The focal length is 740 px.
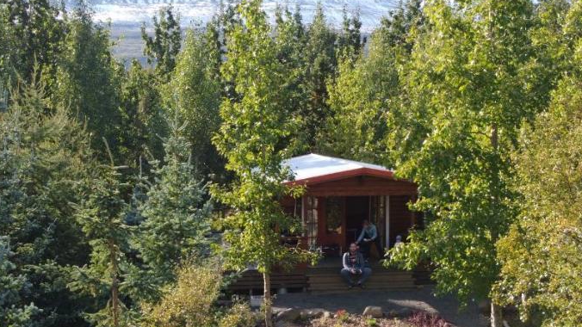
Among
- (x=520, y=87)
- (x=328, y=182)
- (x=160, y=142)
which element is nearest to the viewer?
(x=520, y=87)

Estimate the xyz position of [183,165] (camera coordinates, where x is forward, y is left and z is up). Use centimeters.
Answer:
(1967, 288, -6)

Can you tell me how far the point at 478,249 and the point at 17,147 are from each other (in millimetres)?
11461

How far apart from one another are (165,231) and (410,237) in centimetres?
596

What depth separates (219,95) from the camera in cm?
4141

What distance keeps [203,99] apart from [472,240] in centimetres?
2424

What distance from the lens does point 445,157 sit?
16.9 m

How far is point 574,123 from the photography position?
619 inches

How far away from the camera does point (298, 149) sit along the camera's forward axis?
18243 millimetres

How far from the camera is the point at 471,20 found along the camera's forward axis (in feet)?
57.9

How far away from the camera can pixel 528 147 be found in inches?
607

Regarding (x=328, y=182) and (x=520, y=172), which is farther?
(x=328, y=182)

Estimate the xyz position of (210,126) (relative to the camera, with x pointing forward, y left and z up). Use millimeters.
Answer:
(38806, 4252, 1919)

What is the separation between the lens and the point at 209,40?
172 ft

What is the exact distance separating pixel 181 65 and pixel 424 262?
20.2 m

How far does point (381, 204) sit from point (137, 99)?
23272 mm

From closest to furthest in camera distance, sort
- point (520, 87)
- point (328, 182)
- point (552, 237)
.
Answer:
point (552, 237)
point (520, 87)
point (328, 182)

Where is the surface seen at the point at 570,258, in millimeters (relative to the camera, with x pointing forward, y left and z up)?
(12367, -4630, -1584)

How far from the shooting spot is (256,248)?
715 inches

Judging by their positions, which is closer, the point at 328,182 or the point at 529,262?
the point at 529,262

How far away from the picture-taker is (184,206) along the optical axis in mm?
19727

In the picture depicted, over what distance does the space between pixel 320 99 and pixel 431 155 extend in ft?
118

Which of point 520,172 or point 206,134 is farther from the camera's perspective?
point 206,134
